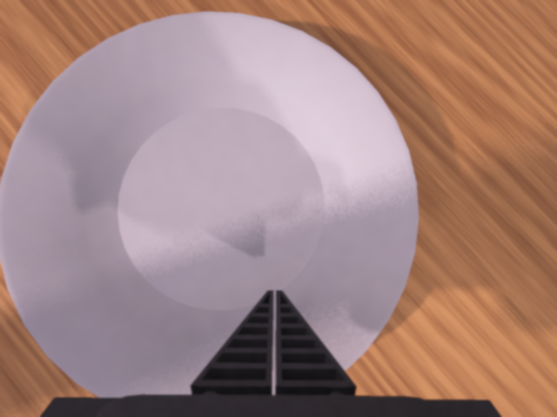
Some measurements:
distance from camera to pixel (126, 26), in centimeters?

16.6

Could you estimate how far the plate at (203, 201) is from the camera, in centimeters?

15.1

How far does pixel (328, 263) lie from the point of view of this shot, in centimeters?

14.7

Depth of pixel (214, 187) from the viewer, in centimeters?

15.2

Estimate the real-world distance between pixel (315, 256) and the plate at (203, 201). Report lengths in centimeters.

7.1

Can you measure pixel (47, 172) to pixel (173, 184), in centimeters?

6.0

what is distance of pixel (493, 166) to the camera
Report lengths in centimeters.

16.7

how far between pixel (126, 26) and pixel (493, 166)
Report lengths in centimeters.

24.7

